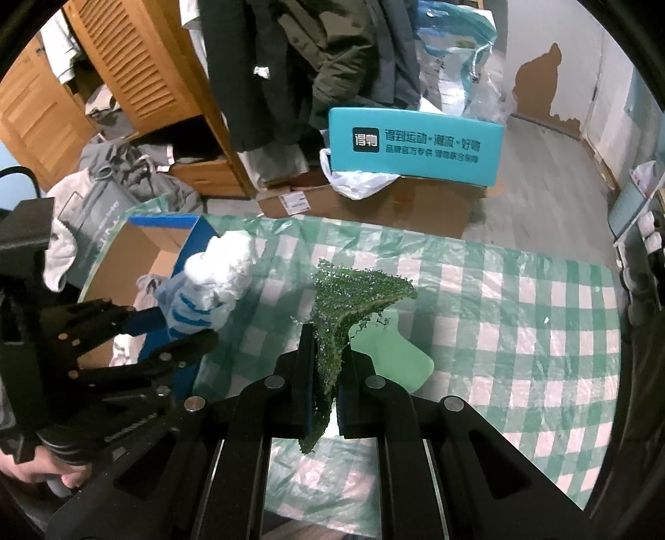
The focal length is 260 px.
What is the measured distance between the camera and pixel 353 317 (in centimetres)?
9.2

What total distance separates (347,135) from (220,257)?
41.0 cm

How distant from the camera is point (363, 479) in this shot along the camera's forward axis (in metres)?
0.215

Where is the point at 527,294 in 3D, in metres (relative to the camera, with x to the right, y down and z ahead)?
(0.283, 0.035, 0.268)

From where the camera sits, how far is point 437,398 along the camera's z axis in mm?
254

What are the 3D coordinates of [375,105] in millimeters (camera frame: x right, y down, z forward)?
(109, -330, 435)

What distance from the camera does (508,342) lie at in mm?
256

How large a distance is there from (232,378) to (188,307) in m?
0.185

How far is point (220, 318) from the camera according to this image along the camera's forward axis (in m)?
0.161

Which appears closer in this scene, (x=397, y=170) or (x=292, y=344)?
(x=292, y=344)

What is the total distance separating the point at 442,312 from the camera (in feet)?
0.976

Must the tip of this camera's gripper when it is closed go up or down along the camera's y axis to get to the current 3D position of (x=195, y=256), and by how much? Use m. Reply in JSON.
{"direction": "up", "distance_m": 0.044}

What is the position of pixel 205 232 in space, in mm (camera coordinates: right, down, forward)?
(-157, -49, 318)

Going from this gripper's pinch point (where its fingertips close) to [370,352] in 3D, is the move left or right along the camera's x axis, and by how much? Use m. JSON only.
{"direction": "right", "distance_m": 0.058}

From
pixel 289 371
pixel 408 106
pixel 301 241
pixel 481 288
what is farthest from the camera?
pixel 408 106

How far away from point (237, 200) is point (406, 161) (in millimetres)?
785

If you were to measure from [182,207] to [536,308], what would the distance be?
1.161m

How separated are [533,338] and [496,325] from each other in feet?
0.208

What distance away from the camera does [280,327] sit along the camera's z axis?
32.1cm

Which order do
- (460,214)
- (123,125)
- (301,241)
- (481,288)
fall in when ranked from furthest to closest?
(123,125), (460,214), (301,241), (481,288)

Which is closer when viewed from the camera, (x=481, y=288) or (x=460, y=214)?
(x=481, y=288)

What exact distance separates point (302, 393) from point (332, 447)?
0.244 meters

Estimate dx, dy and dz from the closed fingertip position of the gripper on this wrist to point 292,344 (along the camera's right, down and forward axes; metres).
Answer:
(-0.038, 0.058, 0.182)

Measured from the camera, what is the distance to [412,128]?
1.316ft

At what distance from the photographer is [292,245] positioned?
0.366m

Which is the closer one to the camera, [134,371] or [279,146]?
[134,371]

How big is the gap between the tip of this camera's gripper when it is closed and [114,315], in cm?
15.2
